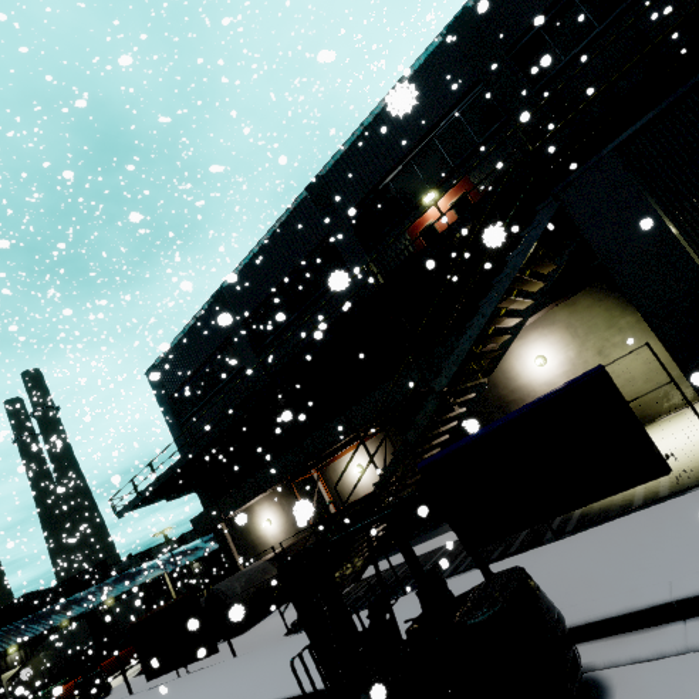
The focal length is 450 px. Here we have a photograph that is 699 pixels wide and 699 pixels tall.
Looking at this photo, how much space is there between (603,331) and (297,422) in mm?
13817

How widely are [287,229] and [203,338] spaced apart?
8.27 m

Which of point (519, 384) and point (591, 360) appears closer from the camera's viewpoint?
point (591, 360)

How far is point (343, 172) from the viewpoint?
778 inches

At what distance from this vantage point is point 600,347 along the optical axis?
1418 centimetres

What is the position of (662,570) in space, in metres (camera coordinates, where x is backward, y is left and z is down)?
(-4.45, -3.28, 2.32)

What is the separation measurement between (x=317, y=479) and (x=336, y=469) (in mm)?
1033

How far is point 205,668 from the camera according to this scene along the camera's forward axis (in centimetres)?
1287

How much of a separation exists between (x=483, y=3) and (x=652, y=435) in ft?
35.2

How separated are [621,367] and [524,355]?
3005 millimetres

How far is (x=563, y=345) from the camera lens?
1483 centimetres

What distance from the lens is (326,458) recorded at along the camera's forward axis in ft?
60.9

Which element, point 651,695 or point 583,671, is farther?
point 583,671

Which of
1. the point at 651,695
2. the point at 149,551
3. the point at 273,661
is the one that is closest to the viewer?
the point at 651,695

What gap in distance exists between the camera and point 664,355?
13.2 metres

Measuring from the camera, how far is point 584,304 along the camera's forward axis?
14.4 meters

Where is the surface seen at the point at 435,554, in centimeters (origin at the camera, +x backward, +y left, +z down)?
(-1177, -232, 553)

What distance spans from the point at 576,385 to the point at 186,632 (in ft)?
43.4

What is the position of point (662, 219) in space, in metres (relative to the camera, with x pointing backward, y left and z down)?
(-6.47, -4.56, -1.87)

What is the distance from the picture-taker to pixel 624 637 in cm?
406

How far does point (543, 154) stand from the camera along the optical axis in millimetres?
12018

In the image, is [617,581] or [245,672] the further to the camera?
[245,672]

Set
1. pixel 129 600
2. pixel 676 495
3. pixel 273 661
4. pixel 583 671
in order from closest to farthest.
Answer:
pixel 583 671
pixel 676 495
pixel 273 661
pixel 129 600
